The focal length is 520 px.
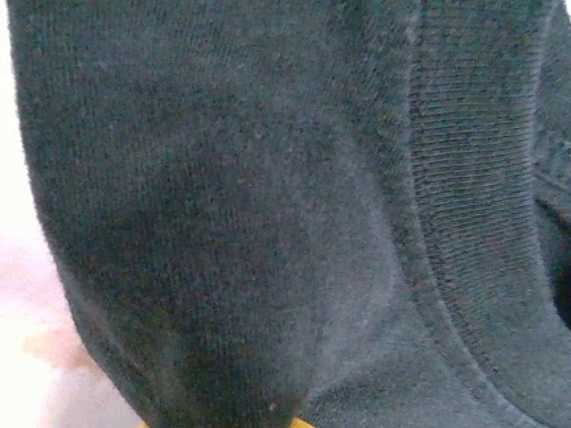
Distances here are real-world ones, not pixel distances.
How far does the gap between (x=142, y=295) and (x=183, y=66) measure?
0.029m

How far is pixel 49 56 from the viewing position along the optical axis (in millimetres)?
57

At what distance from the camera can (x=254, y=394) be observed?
0.062 metres

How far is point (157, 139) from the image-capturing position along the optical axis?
0.209 feet

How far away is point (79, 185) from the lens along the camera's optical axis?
59mm

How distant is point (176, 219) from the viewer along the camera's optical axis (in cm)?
6.4

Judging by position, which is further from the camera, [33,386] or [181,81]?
[33,386]

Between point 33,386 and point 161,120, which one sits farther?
point 33,386

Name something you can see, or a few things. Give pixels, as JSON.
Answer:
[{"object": "collar band", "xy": [479, 198]}]

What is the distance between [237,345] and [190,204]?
0.061 feet

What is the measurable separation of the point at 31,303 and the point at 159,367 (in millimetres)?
116

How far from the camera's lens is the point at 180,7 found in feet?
0.216

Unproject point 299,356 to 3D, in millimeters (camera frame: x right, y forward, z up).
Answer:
(2, 68, -19)

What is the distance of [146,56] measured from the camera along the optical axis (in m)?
0.063

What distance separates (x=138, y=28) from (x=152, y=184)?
19 mm

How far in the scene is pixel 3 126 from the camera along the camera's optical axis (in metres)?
0.159

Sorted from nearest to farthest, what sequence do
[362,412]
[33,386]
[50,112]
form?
[50,112]
[362,412]
[33,386]

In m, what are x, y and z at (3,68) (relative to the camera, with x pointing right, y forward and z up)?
(-0.091, 0.161, 0.047)
